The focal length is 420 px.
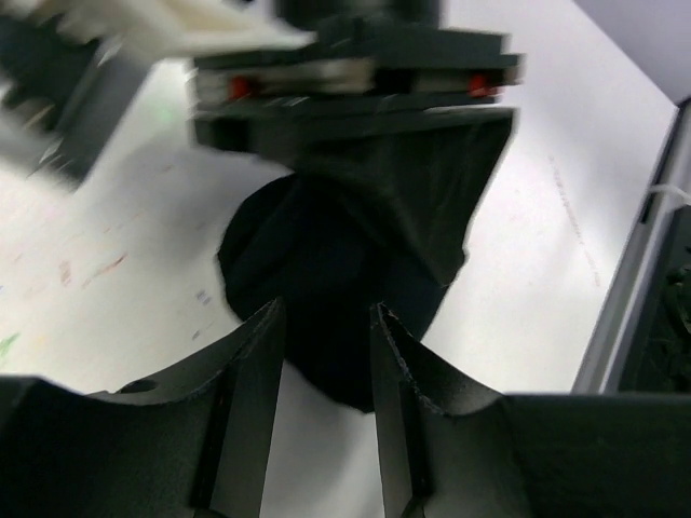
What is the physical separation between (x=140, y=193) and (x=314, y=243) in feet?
0.26

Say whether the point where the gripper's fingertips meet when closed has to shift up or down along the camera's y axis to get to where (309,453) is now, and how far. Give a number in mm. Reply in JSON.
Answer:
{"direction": "down", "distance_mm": 62}

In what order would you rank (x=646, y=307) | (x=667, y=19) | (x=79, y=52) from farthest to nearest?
(x=667, y=19), (x=646, y=307), (x=79, y=52)

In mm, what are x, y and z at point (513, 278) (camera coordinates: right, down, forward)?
(102, 10, 253)

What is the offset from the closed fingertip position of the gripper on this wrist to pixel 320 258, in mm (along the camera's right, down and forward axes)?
(-5, -19, 43)

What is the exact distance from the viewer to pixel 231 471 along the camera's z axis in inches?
3.27

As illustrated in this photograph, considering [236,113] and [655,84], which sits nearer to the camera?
[236,113]

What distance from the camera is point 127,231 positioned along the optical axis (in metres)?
0.18

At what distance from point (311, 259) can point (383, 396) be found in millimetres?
99

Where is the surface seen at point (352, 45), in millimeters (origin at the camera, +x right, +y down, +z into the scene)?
(2, -49, 95)

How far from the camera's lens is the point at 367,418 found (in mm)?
189

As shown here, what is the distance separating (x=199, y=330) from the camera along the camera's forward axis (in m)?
0.17

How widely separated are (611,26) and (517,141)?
0.877 feet

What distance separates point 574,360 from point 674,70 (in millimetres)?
385

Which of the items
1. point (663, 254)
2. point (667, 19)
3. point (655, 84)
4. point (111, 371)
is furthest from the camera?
point (655, 84)

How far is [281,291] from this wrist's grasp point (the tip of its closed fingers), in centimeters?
4.3

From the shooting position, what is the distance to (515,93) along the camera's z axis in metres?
0.32

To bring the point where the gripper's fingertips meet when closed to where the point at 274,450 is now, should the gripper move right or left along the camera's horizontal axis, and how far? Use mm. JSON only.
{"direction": "left", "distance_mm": 22}

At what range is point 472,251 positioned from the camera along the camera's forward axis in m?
0.25

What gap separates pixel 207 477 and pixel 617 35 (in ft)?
1.85

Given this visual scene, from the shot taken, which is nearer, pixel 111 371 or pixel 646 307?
pixel 111 371

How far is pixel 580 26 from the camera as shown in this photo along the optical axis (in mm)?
406

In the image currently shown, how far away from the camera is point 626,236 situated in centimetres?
31.5

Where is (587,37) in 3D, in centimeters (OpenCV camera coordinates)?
(23.6, -21.8, 40.5)

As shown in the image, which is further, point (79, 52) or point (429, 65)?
point (429, 65)

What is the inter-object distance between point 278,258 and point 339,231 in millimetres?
31

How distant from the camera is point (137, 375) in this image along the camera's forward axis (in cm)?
16.0
